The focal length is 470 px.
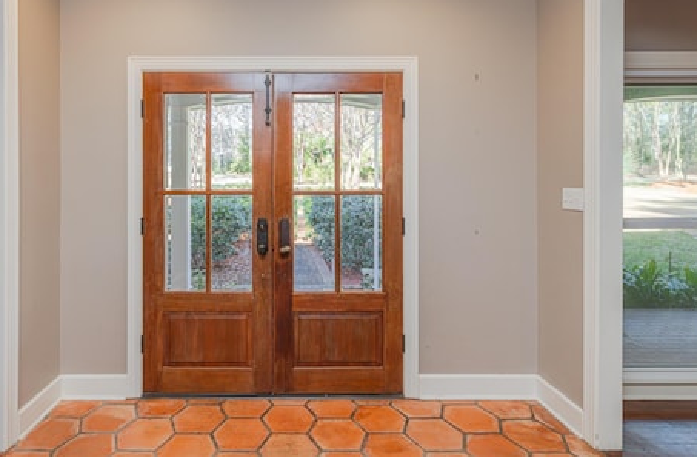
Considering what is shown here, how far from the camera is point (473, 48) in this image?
9.49ft

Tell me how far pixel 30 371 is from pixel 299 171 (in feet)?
6.12

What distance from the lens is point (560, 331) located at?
2850 millimetres

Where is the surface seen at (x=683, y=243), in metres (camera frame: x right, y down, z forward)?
(2.17, 0.08, 3.34)

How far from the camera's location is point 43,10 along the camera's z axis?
2392mm

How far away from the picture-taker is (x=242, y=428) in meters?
2.55

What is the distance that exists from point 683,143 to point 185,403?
3.58 meters

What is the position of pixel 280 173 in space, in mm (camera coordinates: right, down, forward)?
(-424, -344, 2817)

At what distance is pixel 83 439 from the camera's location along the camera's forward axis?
92.9 inches

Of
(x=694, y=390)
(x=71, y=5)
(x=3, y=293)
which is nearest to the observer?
(x=3, y=293)

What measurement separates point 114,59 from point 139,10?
1.11 feet

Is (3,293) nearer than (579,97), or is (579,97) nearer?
(3,293)

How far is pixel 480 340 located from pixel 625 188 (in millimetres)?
1428

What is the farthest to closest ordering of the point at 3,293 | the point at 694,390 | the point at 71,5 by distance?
1. the point at 694,390
2. the point at 71,5
3. the point at 3,293

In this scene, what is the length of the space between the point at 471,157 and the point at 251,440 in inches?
80.2

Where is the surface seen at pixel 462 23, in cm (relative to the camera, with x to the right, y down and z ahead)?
(69, -127, 287)

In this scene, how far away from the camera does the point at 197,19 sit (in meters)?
2.68

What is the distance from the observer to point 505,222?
3011mm

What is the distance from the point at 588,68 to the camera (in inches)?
97.7

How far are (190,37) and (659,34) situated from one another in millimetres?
2910

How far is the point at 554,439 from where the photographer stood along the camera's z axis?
2633 mm

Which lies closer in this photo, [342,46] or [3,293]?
[3,293]

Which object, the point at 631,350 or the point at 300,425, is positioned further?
the point at 631,350
